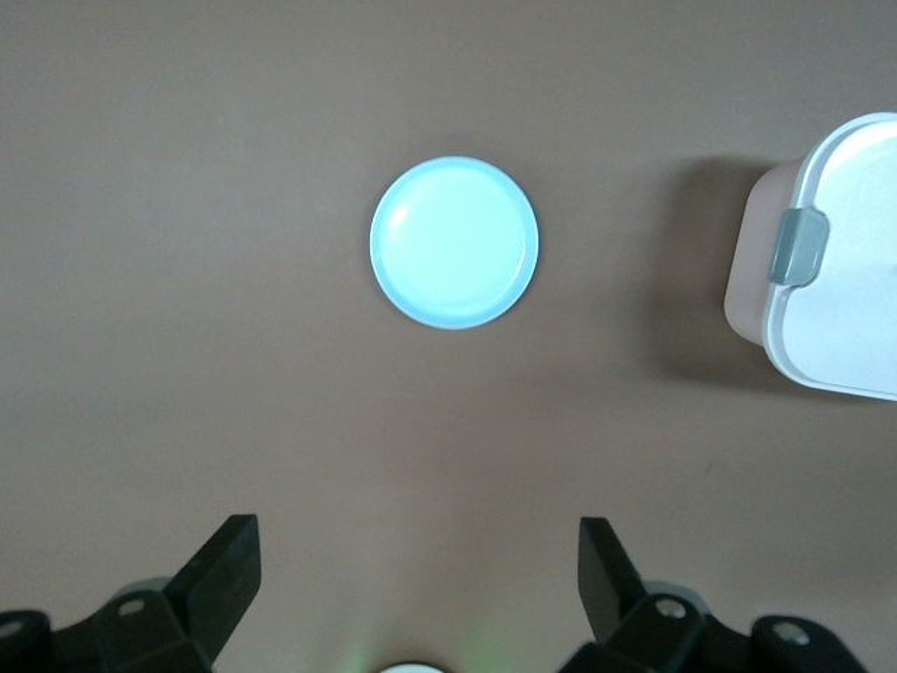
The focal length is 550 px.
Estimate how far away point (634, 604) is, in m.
0.113
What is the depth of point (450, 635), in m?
0.713
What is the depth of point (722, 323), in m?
0.632
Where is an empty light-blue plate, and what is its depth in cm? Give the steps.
Location: (454, 243)
Edges: (454, 156), (454, 328)
Size in the image = 328 - 156 = 172 px
True size: about 18.9 cm
Distance from the camera = focal length * true size / size in the image = 550 * 18.9 / 172 = 60.4 cm
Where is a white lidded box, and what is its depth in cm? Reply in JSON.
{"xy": [841, 265], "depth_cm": 46.5}
